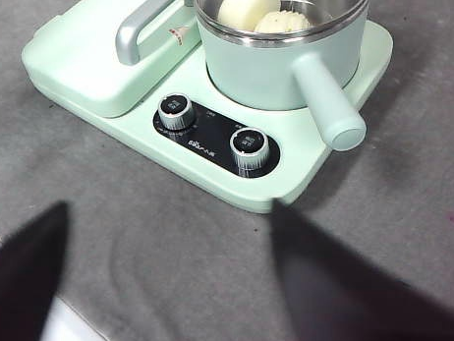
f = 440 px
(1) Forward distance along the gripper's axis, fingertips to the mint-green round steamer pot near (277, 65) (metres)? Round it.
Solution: 0.26 metres.
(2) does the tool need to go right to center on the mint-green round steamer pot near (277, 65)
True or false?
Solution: True
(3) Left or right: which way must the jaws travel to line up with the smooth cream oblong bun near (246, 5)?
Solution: Right, I think.
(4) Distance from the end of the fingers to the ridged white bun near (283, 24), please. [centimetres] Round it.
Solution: 32 centimetres, roughly.
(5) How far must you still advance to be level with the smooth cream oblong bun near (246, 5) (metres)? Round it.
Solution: Still 0.33 metres.
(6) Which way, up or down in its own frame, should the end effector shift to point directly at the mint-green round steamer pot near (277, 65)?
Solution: Move the gripper down.
